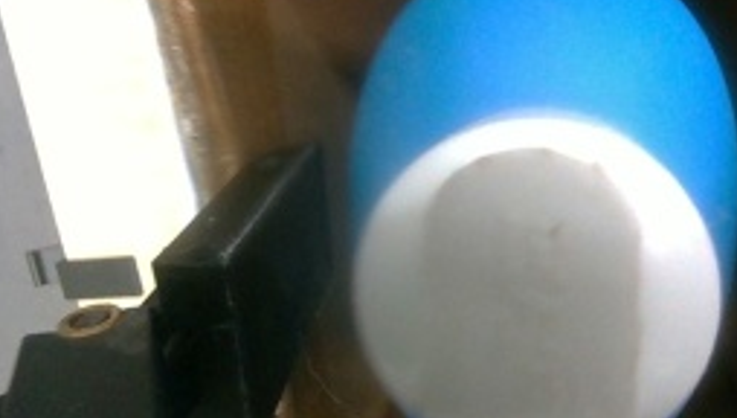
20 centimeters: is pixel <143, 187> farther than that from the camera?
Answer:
Yes.
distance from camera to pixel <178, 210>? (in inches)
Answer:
The distance between the lens and pixel <178, 210> is 12.3 inches.
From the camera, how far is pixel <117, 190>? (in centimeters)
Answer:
Looking through the camera, pixel <117, 190> is about 31.5 centimeters away.
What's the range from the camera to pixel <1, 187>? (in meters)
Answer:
Relative to the camera, pixel <1, 187> sits at a depth of 1.224 meters.
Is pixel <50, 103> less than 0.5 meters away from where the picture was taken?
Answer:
Yes.
